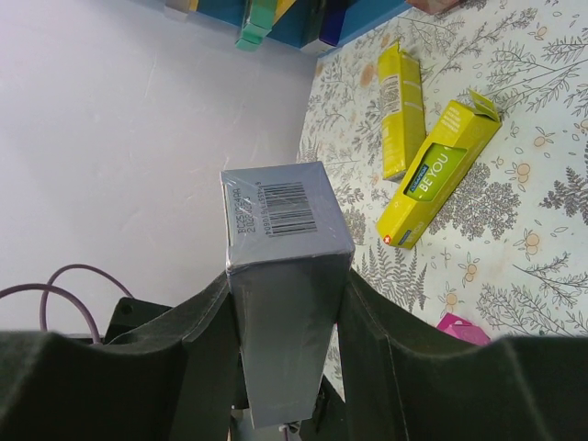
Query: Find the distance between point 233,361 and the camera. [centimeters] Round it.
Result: approx. 10cm
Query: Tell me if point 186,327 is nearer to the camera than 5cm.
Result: no
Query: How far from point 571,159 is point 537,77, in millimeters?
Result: approx. 81mm
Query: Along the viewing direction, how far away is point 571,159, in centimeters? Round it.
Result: approx. 26cm
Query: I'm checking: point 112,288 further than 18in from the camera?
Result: yes
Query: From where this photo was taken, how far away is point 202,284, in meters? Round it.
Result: approx. 0.85m
